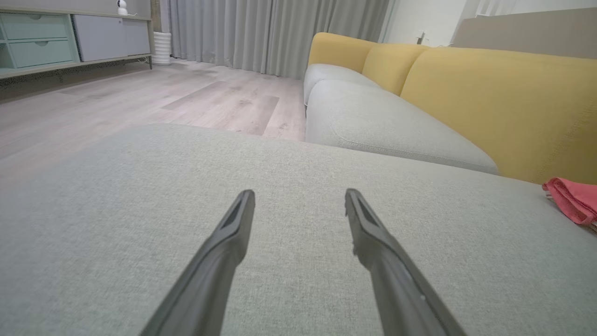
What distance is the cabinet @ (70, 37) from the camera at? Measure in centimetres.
151.0 centimetres

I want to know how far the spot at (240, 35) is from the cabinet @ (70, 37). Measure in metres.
2.246 metres

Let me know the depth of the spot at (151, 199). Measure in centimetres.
24.7 centimetres

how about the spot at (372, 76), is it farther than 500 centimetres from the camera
no

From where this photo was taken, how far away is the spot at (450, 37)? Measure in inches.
62.7 inches

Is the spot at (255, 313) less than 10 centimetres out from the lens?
no

